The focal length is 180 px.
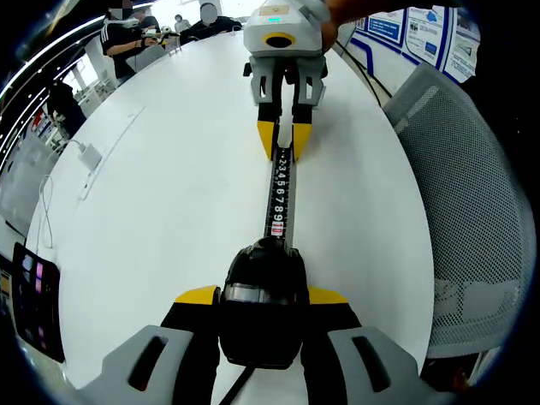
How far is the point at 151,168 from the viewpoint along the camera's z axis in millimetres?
239

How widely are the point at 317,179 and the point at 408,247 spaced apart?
0.487 feet

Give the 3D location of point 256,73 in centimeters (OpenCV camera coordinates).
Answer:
(-1.5, -15.2, 17.4)

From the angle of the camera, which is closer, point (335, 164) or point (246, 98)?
point (335, 164)

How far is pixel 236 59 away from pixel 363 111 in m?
0.47

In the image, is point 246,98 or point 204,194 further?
point 246,98

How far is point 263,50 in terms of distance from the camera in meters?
0.14

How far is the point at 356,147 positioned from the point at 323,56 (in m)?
0.14

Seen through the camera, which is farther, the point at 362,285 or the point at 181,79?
the point at 181,79

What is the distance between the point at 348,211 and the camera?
197mm

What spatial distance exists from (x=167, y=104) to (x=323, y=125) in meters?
0.37

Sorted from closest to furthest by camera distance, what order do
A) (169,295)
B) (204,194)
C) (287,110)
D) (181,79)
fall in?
(169,295) → (204,194) → (287,110) → (181,79)

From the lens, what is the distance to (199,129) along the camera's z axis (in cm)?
27.3

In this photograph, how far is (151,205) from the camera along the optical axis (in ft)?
0.67

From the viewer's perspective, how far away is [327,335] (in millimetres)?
57

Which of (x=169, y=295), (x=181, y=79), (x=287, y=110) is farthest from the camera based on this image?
(x=181, y=79)

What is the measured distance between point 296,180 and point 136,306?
25.1cm

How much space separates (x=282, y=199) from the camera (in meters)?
0.20

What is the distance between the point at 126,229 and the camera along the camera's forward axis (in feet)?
0.62

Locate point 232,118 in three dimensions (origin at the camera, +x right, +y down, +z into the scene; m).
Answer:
(-0.064, -0.143, 0.281)

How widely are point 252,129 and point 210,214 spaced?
0.15 meters

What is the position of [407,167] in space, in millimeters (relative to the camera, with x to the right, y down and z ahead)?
(218, -56, 222)

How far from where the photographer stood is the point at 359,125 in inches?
10.43
